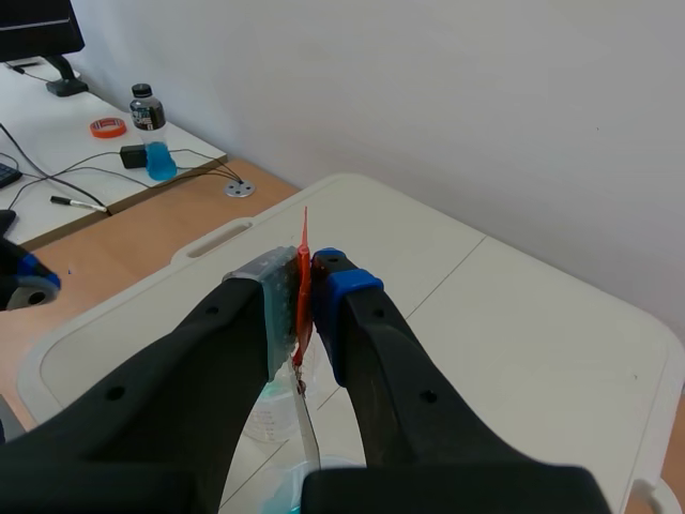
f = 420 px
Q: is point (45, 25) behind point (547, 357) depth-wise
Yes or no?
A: yes
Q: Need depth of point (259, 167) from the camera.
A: about 1135 mm
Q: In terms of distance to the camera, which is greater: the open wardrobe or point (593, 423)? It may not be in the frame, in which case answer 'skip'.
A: skip
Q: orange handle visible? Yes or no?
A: yes
